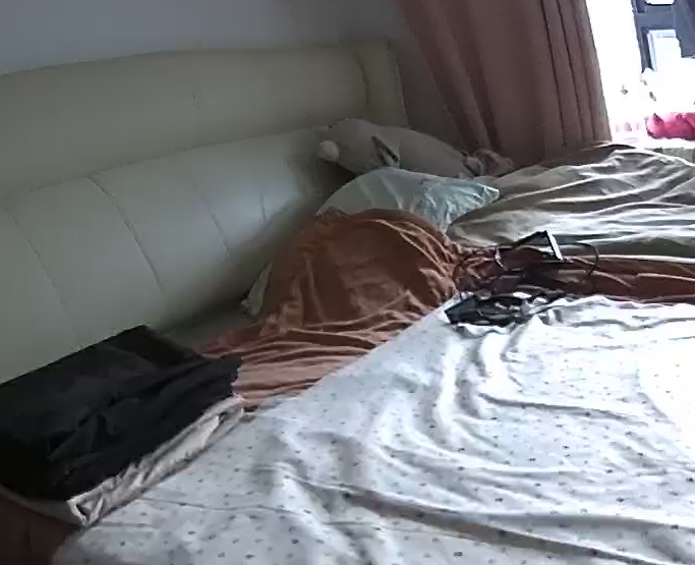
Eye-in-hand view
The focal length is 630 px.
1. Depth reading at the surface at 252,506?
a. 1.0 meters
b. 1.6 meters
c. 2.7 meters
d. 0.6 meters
d.
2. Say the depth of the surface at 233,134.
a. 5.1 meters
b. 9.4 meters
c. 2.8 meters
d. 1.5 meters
d.
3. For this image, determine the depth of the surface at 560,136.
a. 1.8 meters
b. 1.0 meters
a.
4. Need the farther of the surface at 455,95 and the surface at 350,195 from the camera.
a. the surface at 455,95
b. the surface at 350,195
a.
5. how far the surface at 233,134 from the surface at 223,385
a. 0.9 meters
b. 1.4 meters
a.
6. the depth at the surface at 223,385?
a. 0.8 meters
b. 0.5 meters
a.
